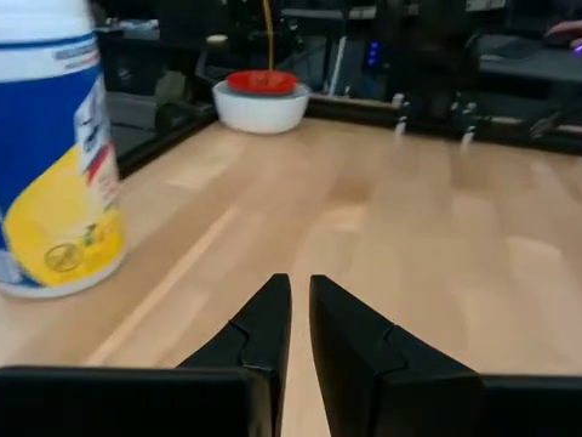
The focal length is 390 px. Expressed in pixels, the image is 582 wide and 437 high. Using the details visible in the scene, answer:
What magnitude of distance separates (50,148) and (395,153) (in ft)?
1.602

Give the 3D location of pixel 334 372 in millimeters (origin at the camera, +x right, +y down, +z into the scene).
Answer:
(9, 31, 80)

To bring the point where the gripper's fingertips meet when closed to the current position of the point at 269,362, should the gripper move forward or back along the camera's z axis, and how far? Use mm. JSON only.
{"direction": "back", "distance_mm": 50}

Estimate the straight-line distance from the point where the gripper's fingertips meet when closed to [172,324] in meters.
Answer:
0.196

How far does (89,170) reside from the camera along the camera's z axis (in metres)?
0.262

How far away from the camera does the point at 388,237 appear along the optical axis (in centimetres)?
40.1

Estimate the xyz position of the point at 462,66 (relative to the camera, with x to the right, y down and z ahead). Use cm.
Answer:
(26.5, -23.7, 63.1)

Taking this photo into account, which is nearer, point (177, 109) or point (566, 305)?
point (566, 305)

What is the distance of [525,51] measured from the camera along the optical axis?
1151 millimetres

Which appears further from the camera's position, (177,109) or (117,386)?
(177,109)

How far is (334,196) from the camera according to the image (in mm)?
469

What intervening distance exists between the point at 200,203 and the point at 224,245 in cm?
8.7

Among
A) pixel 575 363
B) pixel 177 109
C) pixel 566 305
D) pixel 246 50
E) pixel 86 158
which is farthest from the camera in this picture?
pixel 246 50

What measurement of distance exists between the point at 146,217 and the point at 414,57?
1.673 ft

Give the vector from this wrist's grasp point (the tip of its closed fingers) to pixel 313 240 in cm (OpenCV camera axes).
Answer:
(1.9, 0.2, 27.6)

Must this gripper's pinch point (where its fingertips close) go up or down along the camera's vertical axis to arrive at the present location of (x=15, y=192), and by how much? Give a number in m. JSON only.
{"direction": "up", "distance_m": 0.037}

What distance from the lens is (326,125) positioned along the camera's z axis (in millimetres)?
701

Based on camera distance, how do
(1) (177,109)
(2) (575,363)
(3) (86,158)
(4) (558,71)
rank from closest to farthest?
(3) (86,158) → (2) (575,363) → (1) (177,109) → (4) (558,71)

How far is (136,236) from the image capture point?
0.366 metres

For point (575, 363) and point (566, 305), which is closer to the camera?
point (575, 363)

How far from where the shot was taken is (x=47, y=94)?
22.1 centimetres

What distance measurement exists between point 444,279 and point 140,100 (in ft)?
12.955

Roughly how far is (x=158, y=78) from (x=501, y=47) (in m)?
3.254

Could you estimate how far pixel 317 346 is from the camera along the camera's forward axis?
0.094m

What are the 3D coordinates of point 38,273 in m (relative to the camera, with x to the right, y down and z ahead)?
(-0.183, 0.040, 0.269)

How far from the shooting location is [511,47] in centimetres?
118.3

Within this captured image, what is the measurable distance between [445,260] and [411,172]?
0.200 metres
